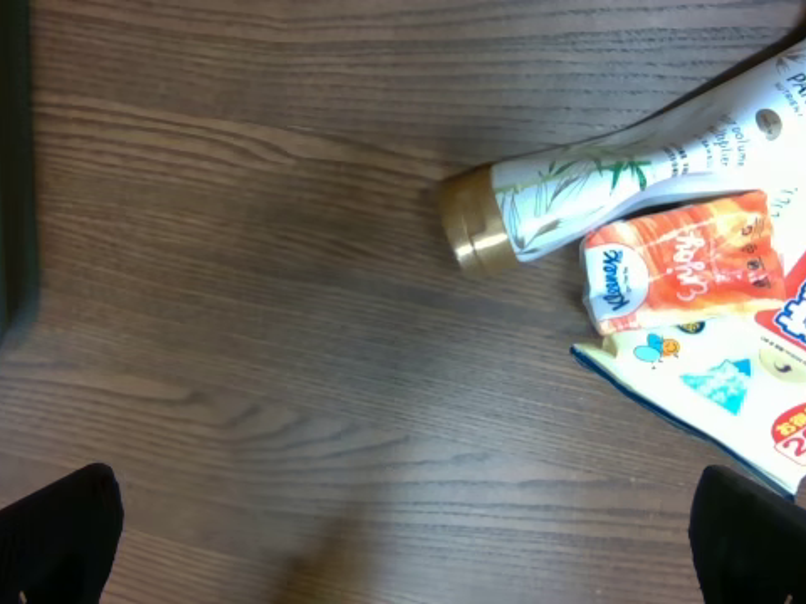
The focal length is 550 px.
Do you know how wide the packet at column 680, row 265 is? Roughly is fine. Use a full sentence.
Measured across, the packet at column 680, row 265 comes to 5 cm.
The packet at column 680, row 265 to the Pantene tube at column 758, row 135, how far? Roughly is fine. Use a full sentence.
Measured point to point, the packet at column 680, row 265 and the Pantene tube at column 758, row 135 are 6 cm apart.
how far away is the packet at column 680, row 265 from the camera in this shot
Roughly is fine. Use a full sentence.
The z-distance from the camera to the packet at column 680, row 265 is 23 cm.
What's the depth of the Pantene tube in this frame? Roughly is fine. Use a full sentence.
The distance from the camera to the Pantene tube is 20 cm.
